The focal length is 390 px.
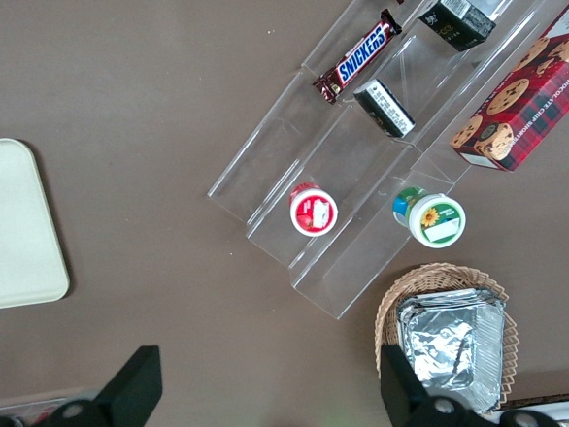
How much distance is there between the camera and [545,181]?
607 mm

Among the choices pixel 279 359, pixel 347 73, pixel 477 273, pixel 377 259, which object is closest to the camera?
pixel 347 73

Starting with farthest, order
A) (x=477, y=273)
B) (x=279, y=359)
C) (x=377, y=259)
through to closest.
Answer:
(x=279, y=359)
(x=477, y=273)
(x=377, y=259)

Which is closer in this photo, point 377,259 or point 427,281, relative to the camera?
point 377,259

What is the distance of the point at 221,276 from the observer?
630 millimetres

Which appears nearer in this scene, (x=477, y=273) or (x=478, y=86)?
(x=478, y=86)

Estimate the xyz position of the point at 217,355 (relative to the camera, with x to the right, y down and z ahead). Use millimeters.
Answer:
(-115, 243, 661)

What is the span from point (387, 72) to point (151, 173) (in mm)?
381

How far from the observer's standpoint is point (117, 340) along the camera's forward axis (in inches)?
25.74

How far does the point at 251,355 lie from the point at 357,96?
0.463 metres

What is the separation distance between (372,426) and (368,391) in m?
0.073

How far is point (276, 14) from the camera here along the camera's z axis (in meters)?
0.546

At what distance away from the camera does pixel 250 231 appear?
1.987 ft

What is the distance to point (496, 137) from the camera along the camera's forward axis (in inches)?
14.12

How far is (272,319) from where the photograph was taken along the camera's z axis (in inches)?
25.52

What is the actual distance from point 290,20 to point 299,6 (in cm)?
2.3

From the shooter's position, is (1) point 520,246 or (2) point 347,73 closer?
(2) point 347,73

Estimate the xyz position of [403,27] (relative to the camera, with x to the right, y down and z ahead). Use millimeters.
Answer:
(148, -231, 477)

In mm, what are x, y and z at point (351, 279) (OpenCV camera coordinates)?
(97, 94, 547)

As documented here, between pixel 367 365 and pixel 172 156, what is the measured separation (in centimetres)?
48.0

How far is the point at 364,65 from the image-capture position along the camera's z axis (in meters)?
0.485

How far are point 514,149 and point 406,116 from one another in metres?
0.110

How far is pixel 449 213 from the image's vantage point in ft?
1.193
